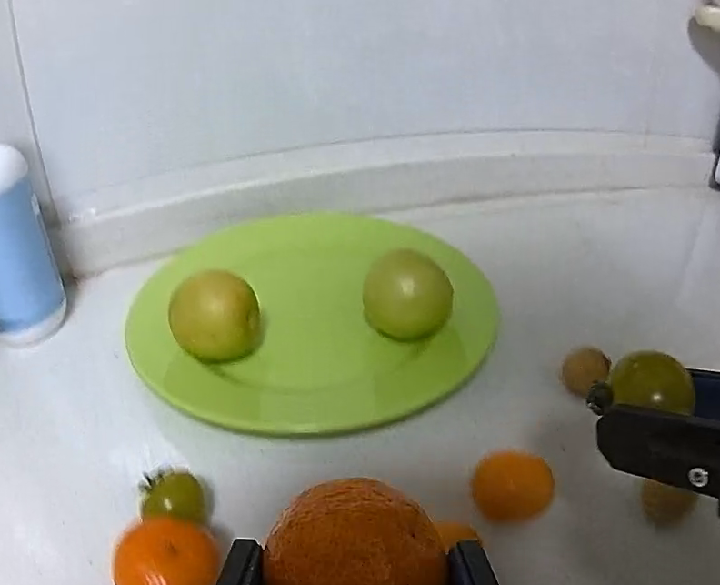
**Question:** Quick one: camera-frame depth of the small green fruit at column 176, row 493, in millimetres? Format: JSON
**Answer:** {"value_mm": 207}

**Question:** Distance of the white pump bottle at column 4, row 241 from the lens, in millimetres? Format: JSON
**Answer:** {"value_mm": 292}

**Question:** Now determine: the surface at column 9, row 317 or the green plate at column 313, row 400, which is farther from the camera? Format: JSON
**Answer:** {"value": "surface at column 9, row 317"}

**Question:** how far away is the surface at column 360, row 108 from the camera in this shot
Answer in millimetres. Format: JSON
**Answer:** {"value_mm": 442}

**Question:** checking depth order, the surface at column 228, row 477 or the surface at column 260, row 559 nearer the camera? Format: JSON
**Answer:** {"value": "surface at column 260, row 559"}

